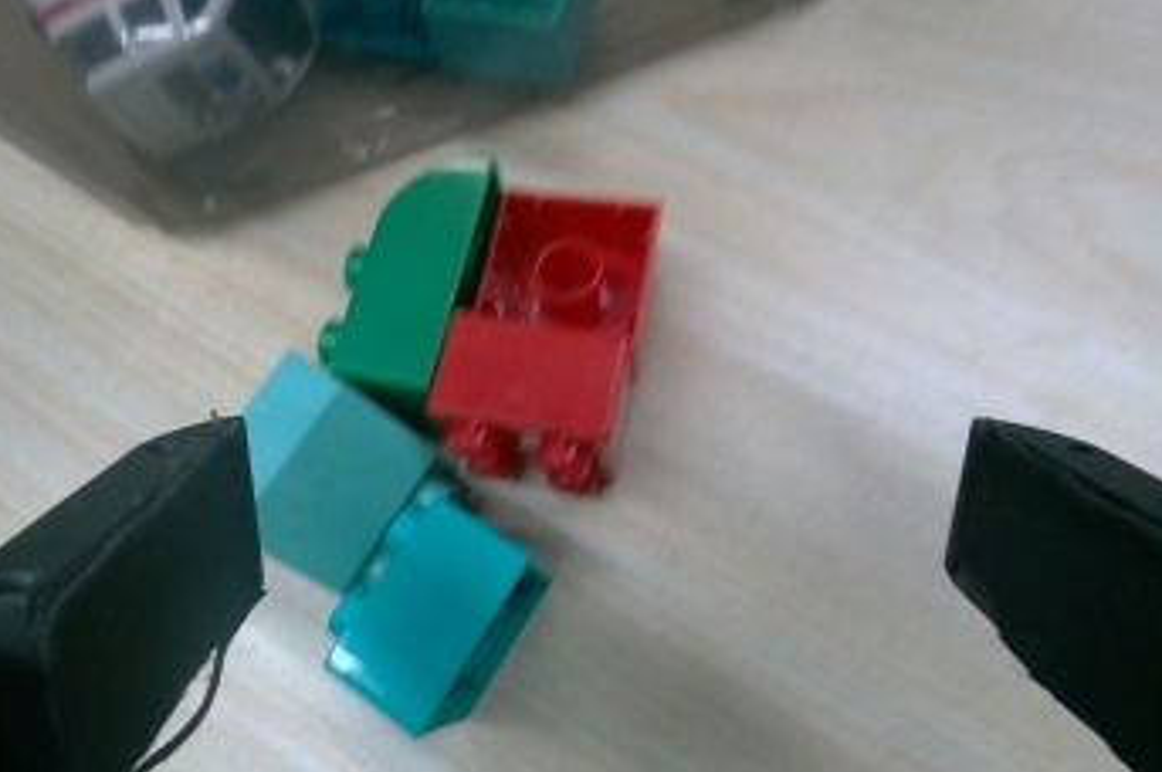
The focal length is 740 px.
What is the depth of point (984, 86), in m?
0.167
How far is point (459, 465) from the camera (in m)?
0.152
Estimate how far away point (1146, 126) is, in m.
0.158
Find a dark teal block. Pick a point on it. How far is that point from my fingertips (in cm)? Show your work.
Where the fingertips would meet: pixel (595, 435), depth ≈ 11.2 cm
Dark teal block: pixel (425, 621), depth ≈ 11.2 cm
Forward = object depth − fingertip depth = 11.2 − 11.2 = 0.0 cm
Right of the fingertips ≈ -2.6 cm
Down from the fingertips ≈ 2.8 cm
Total distance = √(forward² + right² + down²) = √(0.0² + (-2.6)² + 2.8²) = 3.8 cm
